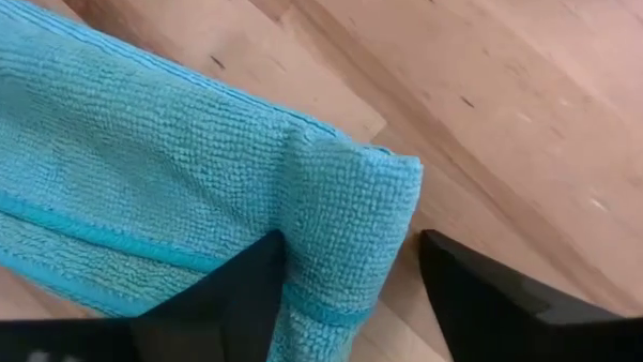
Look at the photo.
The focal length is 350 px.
1. What's the distance from my viewpoint to the spot at (374, 145) (mm)?
104 mm
2. How far into the scene is the folded towel at (136, 207), counting from the camera (mm)?
113 mm
3. How far away from the viewer does the spot at (465, 357) sit (mm)?
82 mm
4. Now find how far the spot at (581, 268) is from the folded towel at (136, 207). Answer in mm.
137 mm
5. Is it the case that the spot at (472, 323) lies farther from the camera than the spot at (52, 175)?
No
6. how far away is the spot at (54, 189) from the camera in this shot
Answer in mm.
116 mm
